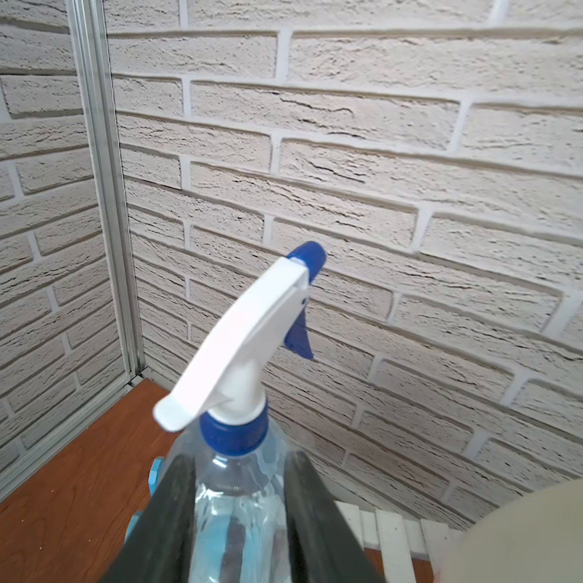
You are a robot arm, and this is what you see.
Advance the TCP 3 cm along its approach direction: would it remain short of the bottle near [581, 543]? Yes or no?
No
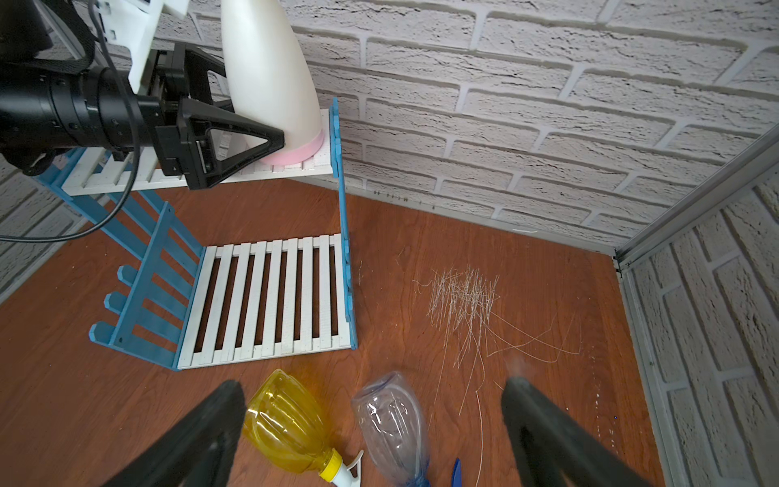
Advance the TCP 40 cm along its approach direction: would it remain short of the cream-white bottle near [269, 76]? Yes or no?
No
